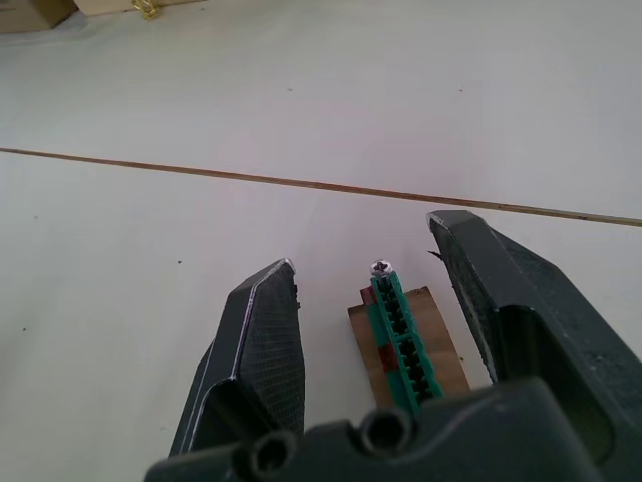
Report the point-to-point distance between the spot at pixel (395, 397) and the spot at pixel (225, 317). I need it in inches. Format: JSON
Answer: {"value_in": 2.1}
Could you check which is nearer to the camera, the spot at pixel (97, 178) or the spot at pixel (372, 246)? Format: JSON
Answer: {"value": "spot at pixel (372, 246)"}
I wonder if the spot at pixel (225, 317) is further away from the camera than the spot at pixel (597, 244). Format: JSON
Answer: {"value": false}
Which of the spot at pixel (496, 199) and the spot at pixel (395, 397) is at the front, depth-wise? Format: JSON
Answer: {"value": "spot at pixel (395, 397)"}
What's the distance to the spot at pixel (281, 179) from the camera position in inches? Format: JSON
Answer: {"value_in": 6.7}
